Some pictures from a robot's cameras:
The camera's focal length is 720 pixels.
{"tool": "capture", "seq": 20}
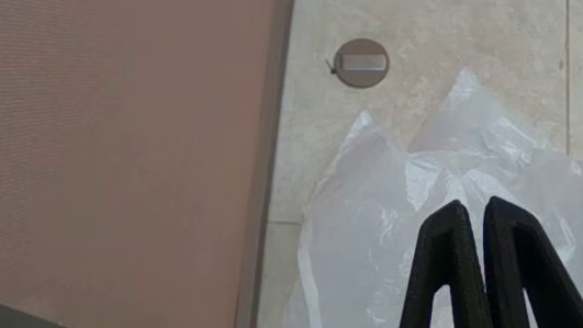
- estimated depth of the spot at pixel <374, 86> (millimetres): 799
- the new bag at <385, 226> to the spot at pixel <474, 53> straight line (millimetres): 361
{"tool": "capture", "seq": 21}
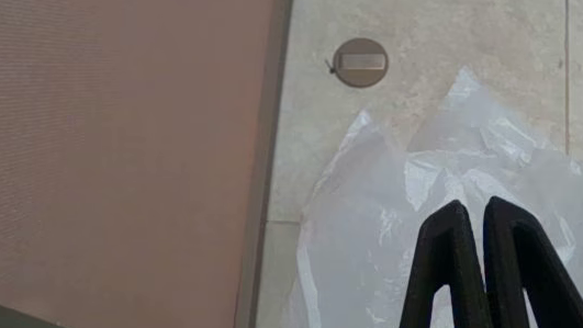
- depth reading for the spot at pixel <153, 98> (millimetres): 434
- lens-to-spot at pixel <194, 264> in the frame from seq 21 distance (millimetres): 514
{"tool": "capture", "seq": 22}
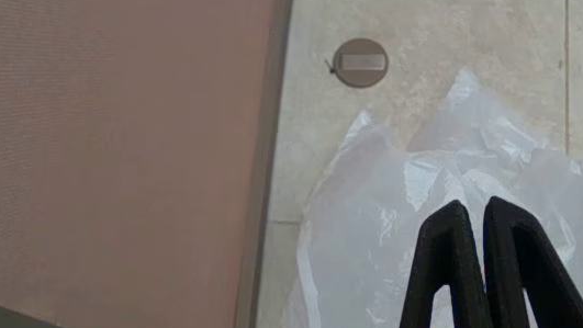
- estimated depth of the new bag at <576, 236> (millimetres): 604
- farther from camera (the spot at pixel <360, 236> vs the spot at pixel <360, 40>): spot at pixel <360, 40>
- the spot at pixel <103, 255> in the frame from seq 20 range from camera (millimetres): 365
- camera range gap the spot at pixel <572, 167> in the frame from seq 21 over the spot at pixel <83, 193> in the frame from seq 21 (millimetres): 303
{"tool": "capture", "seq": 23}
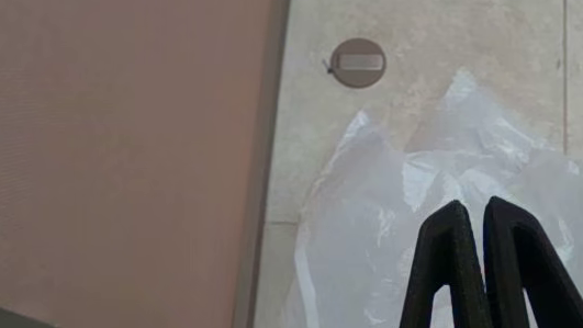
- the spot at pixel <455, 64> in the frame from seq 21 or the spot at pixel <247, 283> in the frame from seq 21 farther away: spot at pixel <455, 64> in the frame from seq 21
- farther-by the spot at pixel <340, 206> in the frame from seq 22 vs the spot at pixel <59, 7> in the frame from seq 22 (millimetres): 201
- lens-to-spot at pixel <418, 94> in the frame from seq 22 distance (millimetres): 786
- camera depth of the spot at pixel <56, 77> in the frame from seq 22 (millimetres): 324
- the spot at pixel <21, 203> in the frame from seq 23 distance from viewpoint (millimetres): 297
